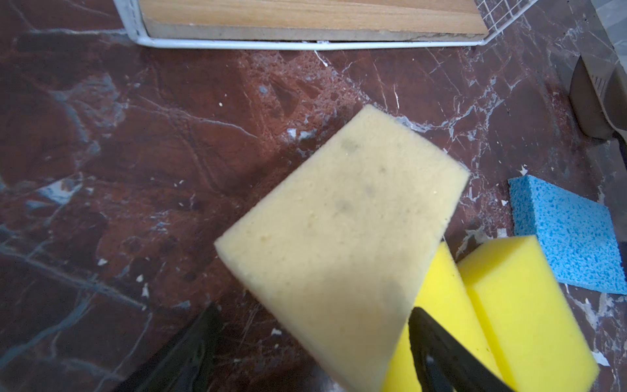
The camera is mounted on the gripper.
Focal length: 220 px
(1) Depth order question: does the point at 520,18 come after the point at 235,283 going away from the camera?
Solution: yes
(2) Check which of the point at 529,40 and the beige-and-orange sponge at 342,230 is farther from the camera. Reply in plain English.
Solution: Out of the point at 529,40 and the beige-and-orange sponge at 342,230, the one further from the camera is the point at 529,40.
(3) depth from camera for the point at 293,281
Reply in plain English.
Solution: The camera sees the point at 293,281 at a depth of 8.3 cm.
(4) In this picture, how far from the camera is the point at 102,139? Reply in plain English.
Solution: The camera is separated from the point at 102,139 by 10.1 cm.
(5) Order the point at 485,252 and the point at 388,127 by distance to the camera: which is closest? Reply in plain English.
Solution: Between the point at 485,252 and the point at 388,127, the one that comes first in depth is the point at 388,127.
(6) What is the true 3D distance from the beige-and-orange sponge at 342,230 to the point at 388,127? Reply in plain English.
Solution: Measured point to point, the beige-and-orange sponge at 342,230 and the point at 388,127 are 6.6 cm apart.
